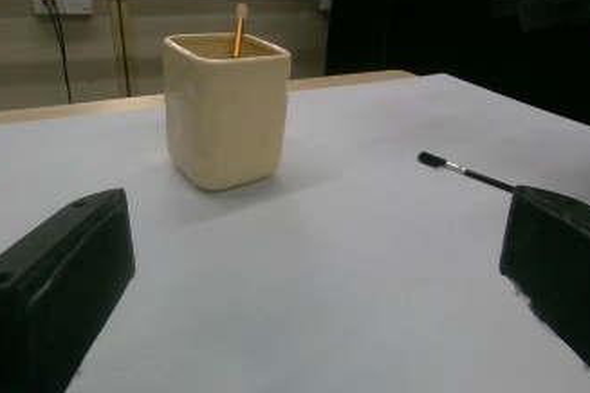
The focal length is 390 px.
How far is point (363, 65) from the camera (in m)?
1.597
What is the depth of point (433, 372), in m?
0.202
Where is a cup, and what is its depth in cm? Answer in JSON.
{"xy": [226, 91], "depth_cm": 27.5}
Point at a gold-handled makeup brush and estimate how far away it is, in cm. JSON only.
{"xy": [242, 9], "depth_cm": 34.0}
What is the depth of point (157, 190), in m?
0.321
